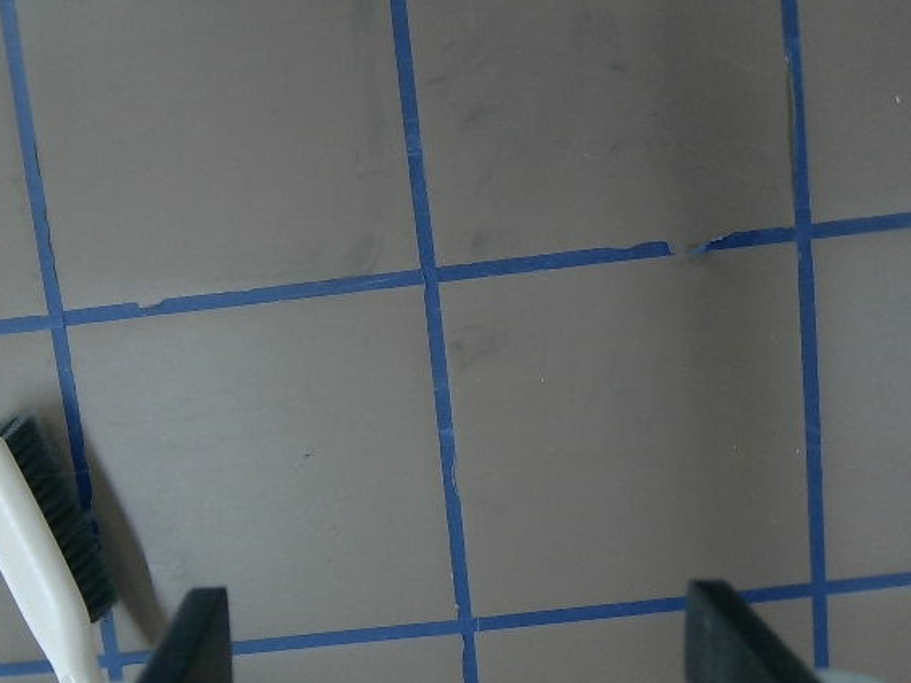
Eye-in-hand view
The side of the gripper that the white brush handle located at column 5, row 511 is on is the left.
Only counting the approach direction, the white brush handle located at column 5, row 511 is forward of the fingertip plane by 27.9 centimetres.
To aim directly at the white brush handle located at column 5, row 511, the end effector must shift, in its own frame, down.
